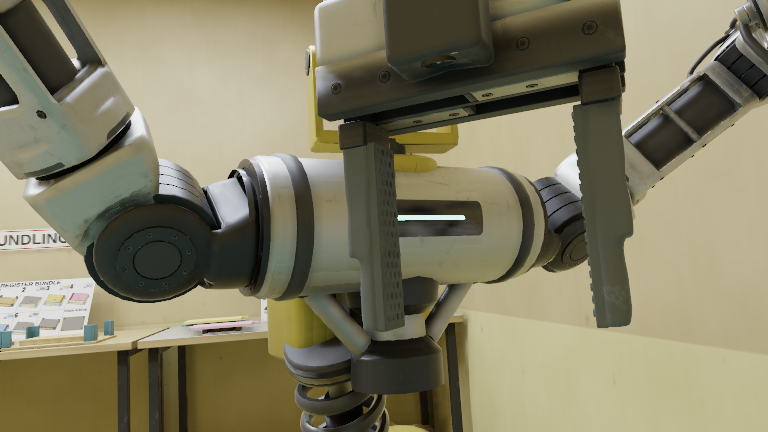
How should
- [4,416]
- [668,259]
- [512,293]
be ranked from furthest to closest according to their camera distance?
[4,416] > [512,293] > [668,259]

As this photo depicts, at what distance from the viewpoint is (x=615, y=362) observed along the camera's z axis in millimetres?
1223

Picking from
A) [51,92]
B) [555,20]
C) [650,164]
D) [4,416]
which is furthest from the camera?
[4,416]

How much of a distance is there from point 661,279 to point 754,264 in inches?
8.70

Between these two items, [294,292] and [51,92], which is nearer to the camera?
[51,92]

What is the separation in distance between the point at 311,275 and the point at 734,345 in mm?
834

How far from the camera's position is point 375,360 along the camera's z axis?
18.68 inches

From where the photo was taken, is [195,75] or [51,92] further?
[195,75]

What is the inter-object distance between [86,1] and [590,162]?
3226 mm

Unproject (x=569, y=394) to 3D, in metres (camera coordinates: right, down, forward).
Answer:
(0.511, 0.492, 1.430)

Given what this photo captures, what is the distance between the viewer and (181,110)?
274.6cm

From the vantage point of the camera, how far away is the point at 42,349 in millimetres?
1892

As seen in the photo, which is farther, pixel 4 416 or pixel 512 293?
pixel 4 416

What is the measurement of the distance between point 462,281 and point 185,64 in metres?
2.674

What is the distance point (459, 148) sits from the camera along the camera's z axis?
2.223 metres

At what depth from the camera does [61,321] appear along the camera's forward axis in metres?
2.346

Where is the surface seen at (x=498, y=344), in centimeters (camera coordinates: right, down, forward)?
(41.9, 47.0, 189.8)

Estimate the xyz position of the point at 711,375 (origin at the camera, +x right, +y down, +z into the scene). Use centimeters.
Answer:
(59.7, 29.1, 94.7)

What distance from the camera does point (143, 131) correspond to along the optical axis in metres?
0.347

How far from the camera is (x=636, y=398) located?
1.155 metres

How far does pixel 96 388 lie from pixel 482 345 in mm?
1863

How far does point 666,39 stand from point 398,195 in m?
0.853

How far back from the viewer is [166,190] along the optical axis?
1.209 feet
